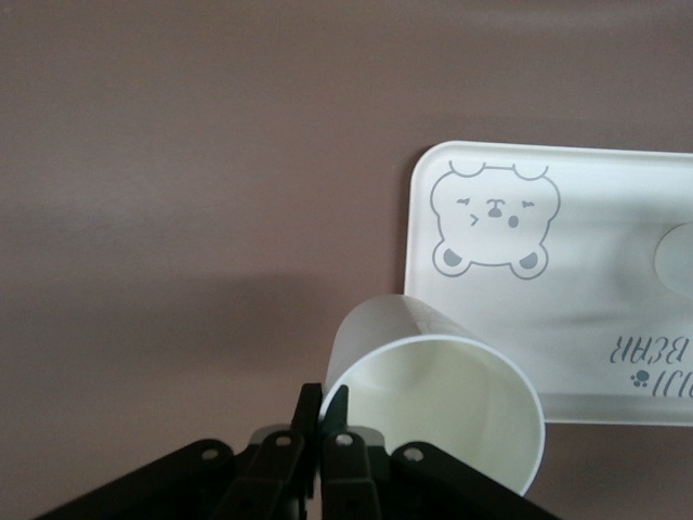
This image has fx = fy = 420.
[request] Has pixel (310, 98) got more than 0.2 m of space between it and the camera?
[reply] Yes.
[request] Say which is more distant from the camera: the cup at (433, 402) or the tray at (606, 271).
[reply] The tray.
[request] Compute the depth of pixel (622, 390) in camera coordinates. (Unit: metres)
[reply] About 0.351 m.
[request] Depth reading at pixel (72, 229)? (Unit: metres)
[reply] About 0.322 m.
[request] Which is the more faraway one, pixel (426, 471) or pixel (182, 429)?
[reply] Pixel (182, 429).
